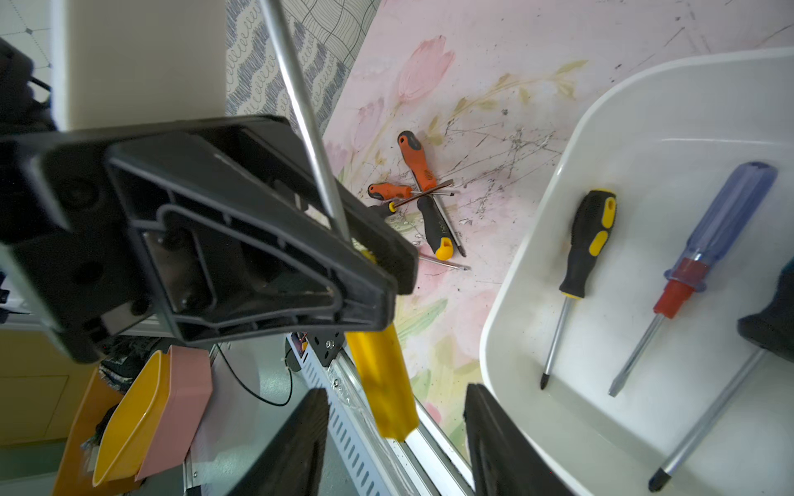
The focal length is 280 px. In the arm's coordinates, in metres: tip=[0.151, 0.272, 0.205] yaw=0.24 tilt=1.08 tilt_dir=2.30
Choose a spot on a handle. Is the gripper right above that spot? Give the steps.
Handle: pixel (382, 378)
Where the gripper would land: (394, 400)
Offset right in the picture ≈ -0.001 m
Offset up in the picture ≈ 0.006 m
Picture right, in the arm's axes = (cos(yaw), sin(yaw)) = (cos(0.24), sin(0.24)) = (0.971, 0.238)
Picture up, in the arm's axes = (-sin(yaw), cos(yaw)) = (-0.238, 0.971)
Move = offset right · picture right + offset up · picture up = -0.001 · (0.971, 0.238) + 0.006 · (-0.238, 0.971) = (-0.002, 0.006) m
New position = tip + move = (0.151, 0.272) + (-0.002, 0.006) = (0.149, 0.278) m
Length of the move = √((-0.002)² + 0.006²) = 0.006 m
Lined up (within 0.02 m)? 0.006 < 0.02, so yes
